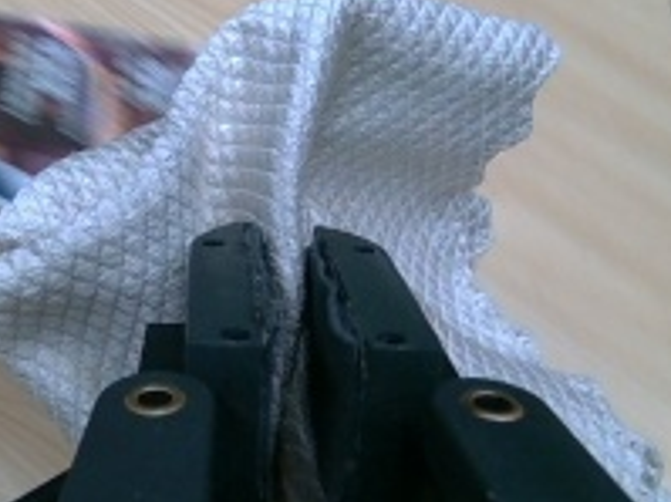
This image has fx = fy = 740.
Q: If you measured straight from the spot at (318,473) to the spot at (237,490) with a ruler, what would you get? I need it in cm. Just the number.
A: 1.5
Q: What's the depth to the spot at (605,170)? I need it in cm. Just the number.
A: 28.7
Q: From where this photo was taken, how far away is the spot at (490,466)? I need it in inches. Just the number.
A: 2.5
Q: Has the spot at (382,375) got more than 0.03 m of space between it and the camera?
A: Yes.
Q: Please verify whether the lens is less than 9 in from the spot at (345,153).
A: Yes.
